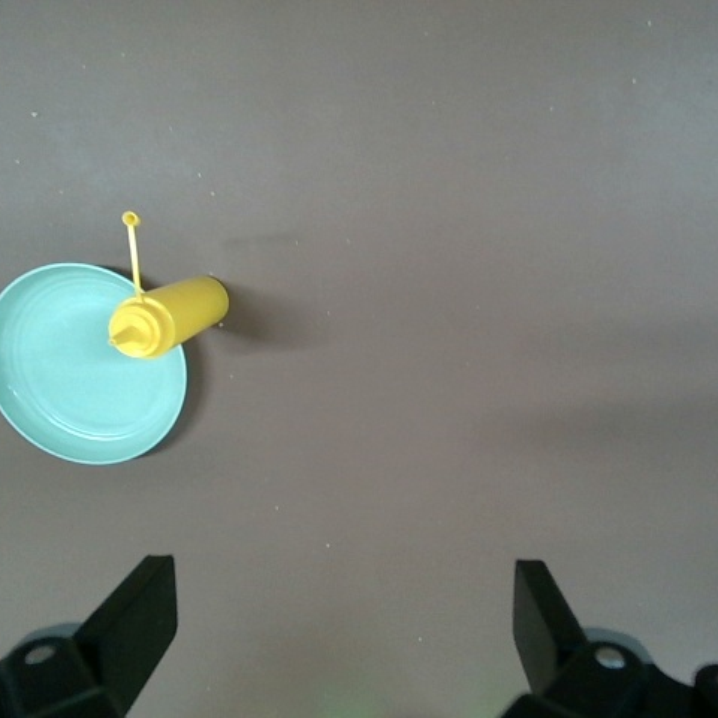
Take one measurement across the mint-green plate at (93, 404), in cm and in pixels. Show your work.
True size ≈ 19.7 cm
Opposite edges: (13, 281), (147, 450)
Apparent size = sqrt((147 - 13)^2 + (450 - 281)^2) = 216 px
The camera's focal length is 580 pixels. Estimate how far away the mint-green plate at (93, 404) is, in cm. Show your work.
Distance = focal length * true size / apparent size = 580 * 19.7 / 216 = 52.9 cm
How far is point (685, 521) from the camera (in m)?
0.58
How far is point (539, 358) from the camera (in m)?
0.55
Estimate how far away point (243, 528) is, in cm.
60.5
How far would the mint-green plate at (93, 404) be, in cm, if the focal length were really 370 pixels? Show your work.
Distance = focal length * true size / apparent size = 370 * 19.7 / 216 = 33.7 cm
